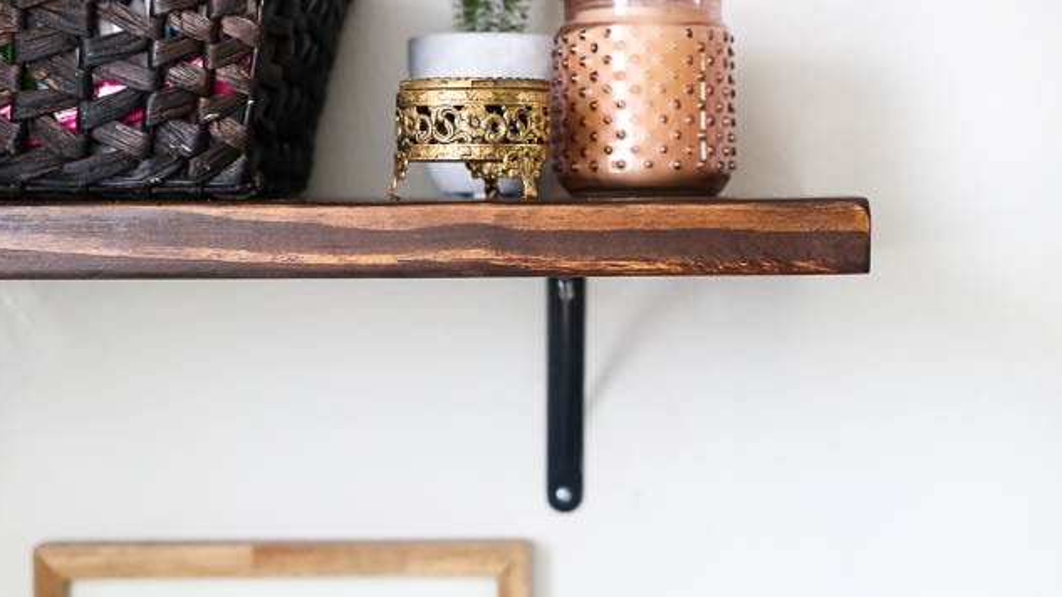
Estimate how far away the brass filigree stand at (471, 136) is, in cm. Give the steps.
Edges: (395, 135), (551, 135)
True size ≈ 7.2 cm
Size in the image = 551 − 395 = 156 px
Focal length ≈ 1320 px
Distance from the camera = focal length × true size ÷ size in the image = 1320 × 7.2 ÷ 156 = 60.9 cm
